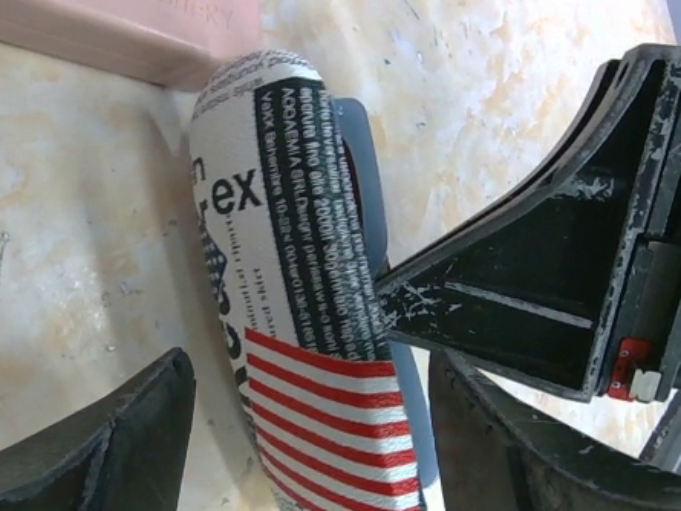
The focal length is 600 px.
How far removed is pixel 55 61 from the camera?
180mm

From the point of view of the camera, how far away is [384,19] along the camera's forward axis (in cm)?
28.9

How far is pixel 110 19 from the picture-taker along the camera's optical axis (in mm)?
164

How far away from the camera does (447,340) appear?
0.633ft

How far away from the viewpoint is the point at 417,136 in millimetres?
294

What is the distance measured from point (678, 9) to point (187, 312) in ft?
1.860

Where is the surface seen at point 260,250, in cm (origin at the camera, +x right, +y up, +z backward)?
(-2.1, 0.1, -15.6)

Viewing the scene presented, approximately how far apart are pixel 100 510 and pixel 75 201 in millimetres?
120

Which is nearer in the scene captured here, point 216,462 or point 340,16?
point 216,462

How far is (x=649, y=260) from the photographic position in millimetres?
168

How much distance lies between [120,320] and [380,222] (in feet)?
0.294

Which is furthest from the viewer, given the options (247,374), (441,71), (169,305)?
(441,71)

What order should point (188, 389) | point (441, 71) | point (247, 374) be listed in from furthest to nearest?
point (441, 71) → point (247, 374) → point (188, 389)

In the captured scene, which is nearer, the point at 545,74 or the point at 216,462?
the point at 216,462

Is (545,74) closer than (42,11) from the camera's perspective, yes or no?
No

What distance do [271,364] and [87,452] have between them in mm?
83

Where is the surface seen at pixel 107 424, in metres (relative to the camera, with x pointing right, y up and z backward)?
(-0.038, -0.027, -0.093)

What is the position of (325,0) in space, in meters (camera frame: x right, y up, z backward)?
(-0.007, 0.110, -0.263)

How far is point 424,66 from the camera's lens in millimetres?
305

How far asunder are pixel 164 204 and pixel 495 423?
14.0 cm

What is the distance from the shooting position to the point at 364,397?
0.153 metres

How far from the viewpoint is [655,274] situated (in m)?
0.168

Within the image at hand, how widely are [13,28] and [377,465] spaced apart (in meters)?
0.155
